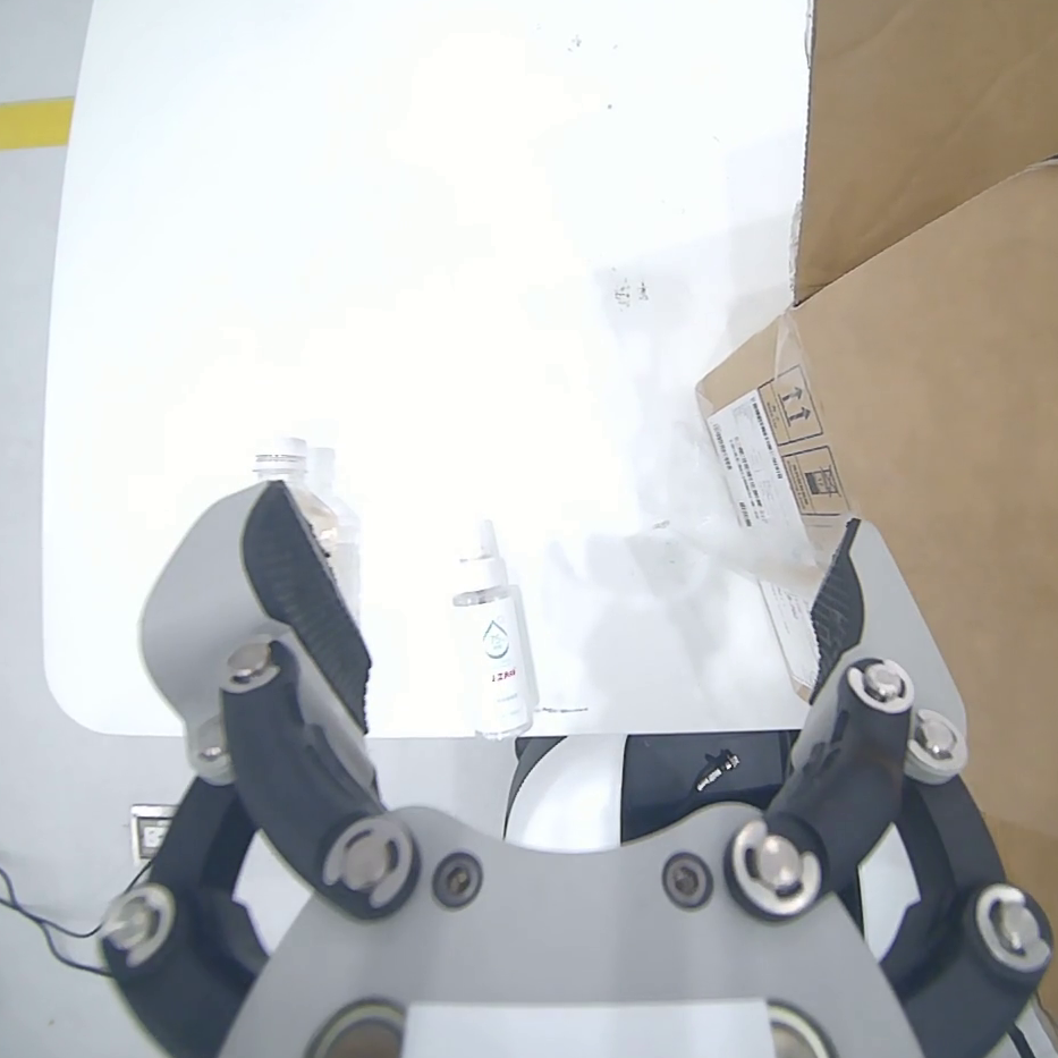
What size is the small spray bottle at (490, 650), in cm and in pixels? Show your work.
Actual span ≈ 12.7 cm
Edge pixels: (470, 538), (507, 737)
Apparent span = √((507 − 470)² + (737 − 538)²) = 202 px
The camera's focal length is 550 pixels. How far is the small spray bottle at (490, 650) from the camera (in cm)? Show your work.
Distance = focal length × actual span ÷ apparent span = 550 × 12.7 ÷ 202 = 34.6 cm
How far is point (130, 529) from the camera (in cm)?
36.2
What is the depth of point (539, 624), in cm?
38.2
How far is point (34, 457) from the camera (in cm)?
90.1
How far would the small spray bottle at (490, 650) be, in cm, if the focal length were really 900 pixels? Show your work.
Distance = focal length × actual span ÷ apparent span = 900 × 12.7 ÷ 202 = 56.6 cm
